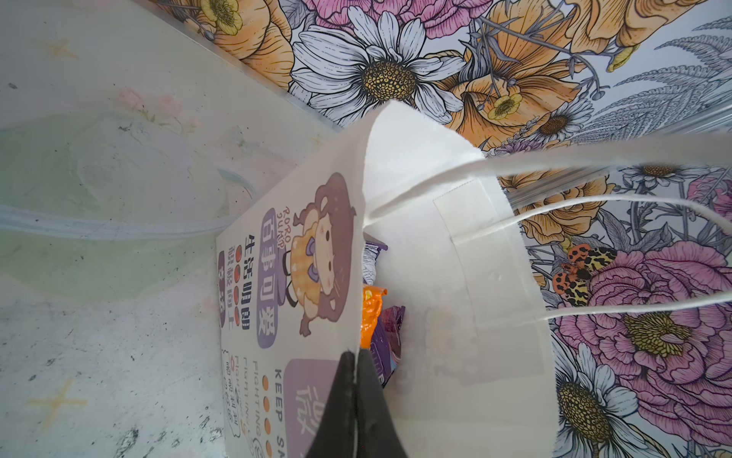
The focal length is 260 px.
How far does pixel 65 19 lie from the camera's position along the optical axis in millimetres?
288

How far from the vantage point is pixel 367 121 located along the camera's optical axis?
0.128 meters

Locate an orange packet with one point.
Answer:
[370, 313]

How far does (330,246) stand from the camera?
0.122 metres

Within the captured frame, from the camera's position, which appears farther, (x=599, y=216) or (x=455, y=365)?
(x=599, y=216)

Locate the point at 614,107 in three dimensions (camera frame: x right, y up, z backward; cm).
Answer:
(54.2, 22.1, -53.9)

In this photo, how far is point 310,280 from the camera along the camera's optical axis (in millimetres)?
135

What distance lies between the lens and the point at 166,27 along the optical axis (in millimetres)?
366

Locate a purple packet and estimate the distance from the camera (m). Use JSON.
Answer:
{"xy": [386, 337], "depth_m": 0.228}

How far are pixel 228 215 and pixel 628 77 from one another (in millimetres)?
740

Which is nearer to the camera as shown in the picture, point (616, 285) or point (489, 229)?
point (489, 229)

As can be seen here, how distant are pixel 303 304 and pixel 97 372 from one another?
0.221 metres

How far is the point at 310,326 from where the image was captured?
0.131 meters

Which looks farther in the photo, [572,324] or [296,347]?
[572,324]

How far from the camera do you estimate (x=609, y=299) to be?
1.957 ft

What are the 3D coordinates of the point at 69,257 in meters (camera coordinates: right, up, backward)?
(-0.257, -0.031, -0.229)

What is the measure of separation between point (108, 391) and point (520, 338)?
0.345m

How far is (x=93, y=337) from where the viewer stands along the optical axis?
0.223m
